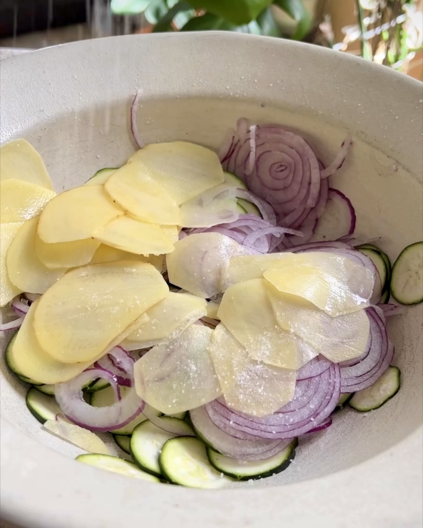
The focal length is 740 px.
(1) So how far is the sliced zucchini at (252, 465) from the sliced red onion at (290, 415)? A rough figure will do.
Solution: Roughly 3cm.
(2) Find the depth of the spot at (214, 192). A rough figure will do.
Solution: The depth is 50cm.
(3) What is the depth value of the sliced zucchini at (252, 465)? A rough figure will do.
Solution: The depth is 40cm.
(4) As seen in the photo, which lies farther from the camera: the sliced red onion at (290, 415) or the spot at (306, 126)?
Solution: The spot at (306, 126) lies farther out.
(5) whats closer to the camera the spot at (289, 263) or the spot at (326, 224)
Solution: The spot at (289, 263) sits closer.
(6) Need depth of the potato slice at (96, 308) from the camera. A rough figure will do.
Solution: It's 41cm away.
